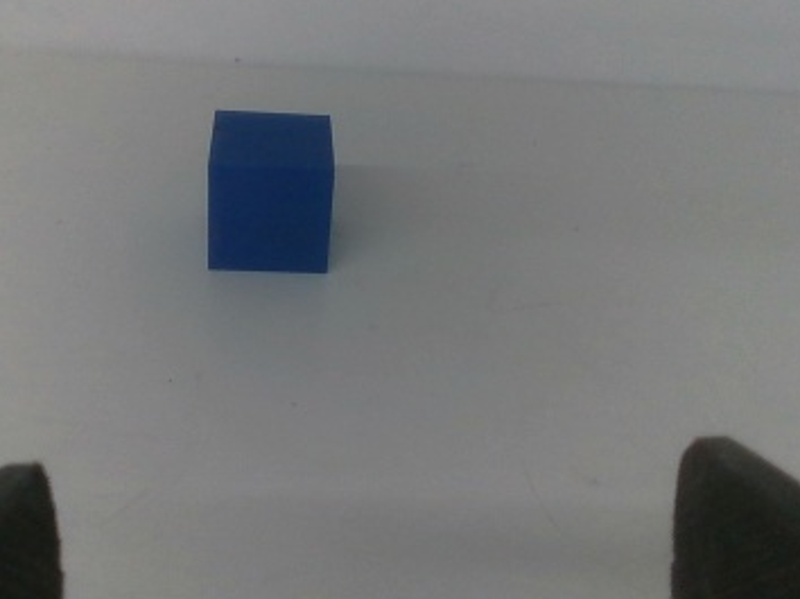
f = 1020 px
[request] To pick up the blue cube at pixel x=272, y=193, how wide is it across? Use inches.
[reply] Best guess: 2.0 in.
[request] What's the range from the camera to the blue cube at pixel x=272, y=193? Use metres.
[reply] The depth is 0.415 m.
